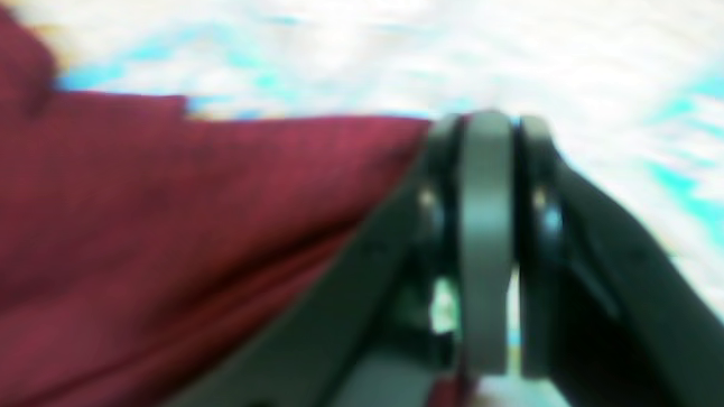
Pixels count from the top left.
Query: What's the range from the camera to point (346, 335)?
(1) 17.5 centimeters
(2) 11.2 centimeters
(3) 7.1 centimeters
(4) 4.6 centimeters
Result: 3
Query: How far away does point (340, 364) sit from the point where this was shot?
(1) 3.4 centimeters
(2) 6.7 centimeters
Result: 2
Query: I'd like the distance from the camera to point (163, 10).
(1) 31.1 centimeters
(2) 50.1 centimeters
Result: 1
